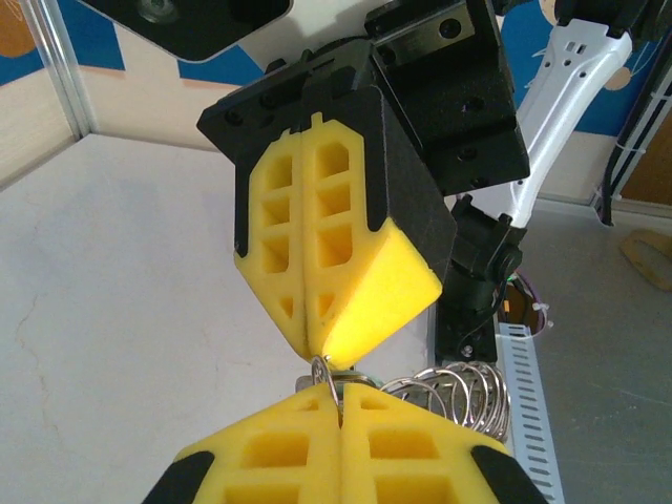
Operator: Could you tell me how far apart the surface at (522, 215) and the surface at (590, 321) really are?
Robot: 212 mm
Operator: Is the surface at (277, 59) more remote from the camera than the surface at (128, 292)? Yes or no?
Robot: no
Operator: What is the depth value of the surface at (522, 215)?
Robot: 428 mm
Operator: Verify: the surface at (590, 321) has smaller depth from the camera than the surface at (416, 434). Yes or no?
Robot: no
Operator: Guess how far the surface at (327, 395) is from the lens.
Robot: 84 mm
